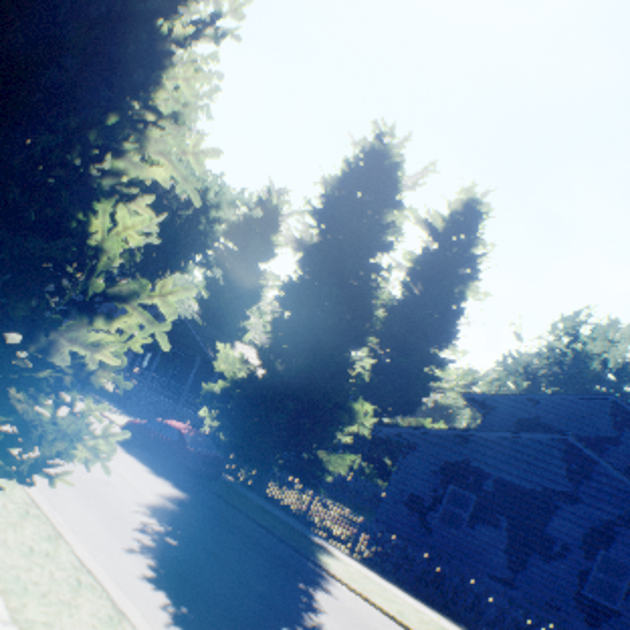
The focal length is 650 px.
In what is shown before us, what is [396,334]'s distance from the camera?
5155 cm

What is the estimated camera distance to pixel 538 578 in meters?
23.0

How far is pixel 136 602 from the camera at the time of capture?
32.1ft

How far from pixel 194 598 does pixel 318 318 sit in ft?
50.9

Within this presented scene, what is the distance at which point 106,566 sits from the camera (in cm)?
1070

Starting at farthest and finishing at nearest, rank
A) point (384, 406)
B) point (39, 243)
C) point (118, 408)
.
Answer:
1. point (384, 406)
2. point (118, 408)
3. point (39, 243)

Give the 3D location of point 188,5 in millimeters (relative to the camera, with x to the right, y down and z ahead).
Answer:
(-1836, -4349, 9275)

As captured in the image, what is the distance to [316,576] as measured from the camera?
1692 cm

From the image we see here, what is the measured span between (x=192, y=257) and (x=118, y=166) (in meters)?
44.9

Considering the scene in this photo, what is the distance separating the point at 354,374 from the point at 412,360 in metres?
27.2

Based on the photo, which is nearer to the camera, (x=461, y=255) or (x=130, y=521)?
(x=130, y=521)

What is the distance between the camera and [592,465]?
23522 millimetres

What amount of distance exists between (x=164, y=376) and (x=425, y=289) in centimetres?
2258

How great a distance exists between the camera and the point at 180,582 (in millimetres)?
11637

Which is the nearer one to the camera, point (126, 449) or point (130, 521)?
point (130, 521)

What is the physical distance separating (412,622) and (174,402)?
98.1 feet

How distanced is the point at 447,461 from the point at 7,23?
21.7 meters

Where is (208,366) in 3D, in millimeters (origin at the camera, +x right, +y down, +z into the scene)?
(-8382, 4097, 49390)

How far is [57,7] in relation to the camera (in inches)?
301

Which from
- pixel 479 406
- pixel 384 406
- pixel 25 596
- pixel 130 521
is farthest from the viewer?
pixel 384 406

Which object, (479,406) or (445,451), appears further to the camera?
(479,406)

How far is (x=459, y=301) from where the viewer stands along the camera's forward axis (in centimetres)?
5342

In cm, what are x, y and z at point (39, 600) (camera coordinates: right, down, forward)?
(-373, 390, 802)
